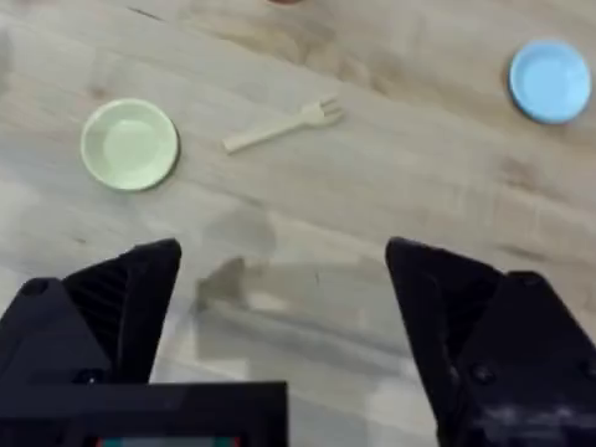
Operator: How far is the fork at 283,127 from where the picture was taken? Answer in cm. Leave out the unit.
Robot: 40
Operator: Tell me the distance from the camera to pixel 93,112. Answer in cm. Leave out the unit.
Robot: 39
Operator: what's the real distance pixel 103,219 to the fork at 283,127
Answer in cm. Leave out the unit.
Robot: 17
Operator: Depth reading at pixel 589,283? Answer in cm. Leave out the unit.
Robot: 43
Operator: Judge whether pixel 304,144 lies more than 50 cm away from the camera. True or false?
Robot: false
